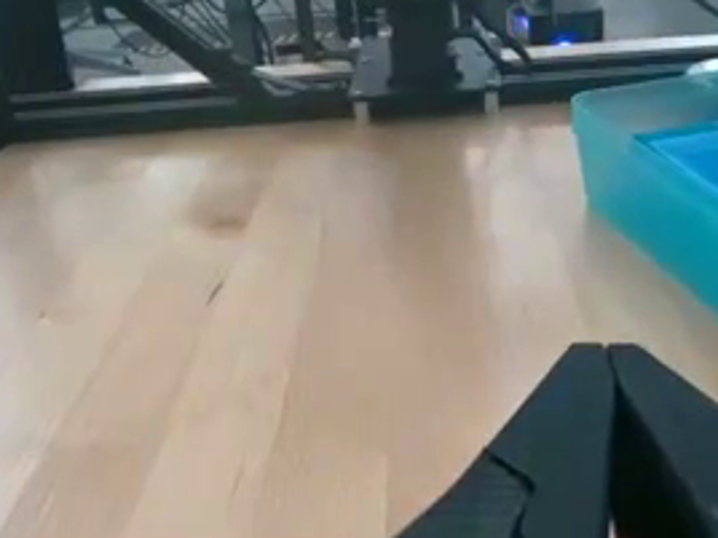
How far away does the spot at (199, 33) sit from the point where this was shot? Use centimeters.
Roughly 74.6 centimeters.
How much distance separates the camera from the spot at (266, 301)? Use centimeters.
Roughly 47.9 centimeters.
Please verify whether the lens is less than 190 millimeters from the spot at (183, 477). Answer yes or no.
No.
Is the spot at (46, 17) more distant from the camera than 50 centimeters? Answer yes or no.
Yes.
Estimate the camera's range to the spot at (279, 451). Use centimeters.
Roughly 36.8 centimeters.
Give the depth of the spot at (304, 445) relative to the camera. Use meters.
Roughly 0.367 meters.
